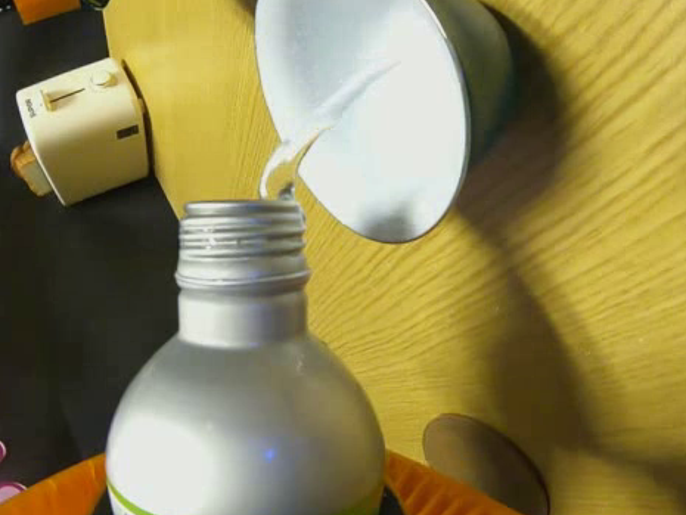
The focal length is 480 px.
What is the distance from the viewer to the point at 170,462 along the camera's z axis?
0.08 metres

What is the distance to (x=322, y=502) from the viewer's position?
8.0 centimetres

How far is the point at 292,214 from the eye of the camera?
0.317 ft

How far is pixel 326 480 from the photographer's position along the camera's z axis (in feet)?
0.27

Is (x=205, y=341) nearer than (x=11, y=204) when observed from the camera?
Yes

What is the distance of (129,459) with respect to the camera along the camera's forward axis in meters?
0.08

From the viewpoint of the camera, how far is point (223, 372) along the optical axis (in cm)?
8.5

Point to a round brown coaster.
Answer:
[484,467]

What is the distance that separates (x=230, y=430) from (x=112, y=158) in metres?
0.60

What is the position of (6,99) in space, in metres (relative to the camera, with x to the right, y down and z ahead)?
(-0.492, -0.274, 0.537)

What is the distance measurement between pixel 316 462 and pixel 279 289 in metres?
0.04

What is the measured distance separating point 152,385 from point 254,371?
2.2 centimetres

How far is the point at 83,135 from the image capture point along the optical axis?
0.51 m

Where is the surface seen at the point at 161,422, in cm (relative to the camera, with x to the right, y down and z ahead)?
(-3.3, 3.7, 8.1)

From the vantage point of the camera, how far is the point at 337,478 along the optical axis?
83mm

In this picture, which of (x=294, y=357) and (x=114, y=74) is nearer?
(x=294, y=357)
